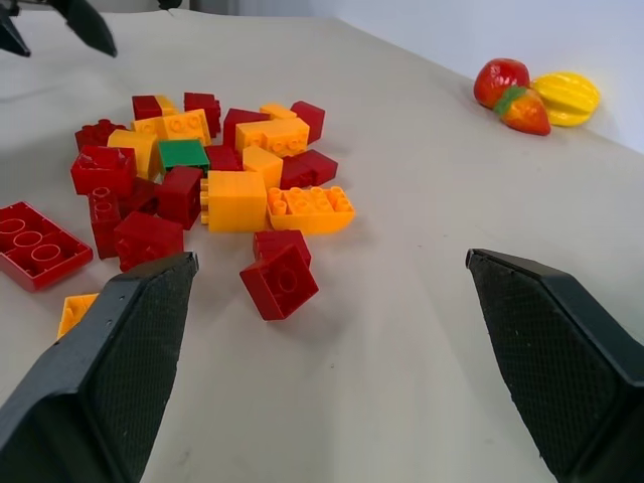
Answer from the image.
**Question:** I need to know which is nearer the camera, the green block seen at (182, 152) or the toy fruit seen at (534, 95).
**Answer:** Looks like the green block.

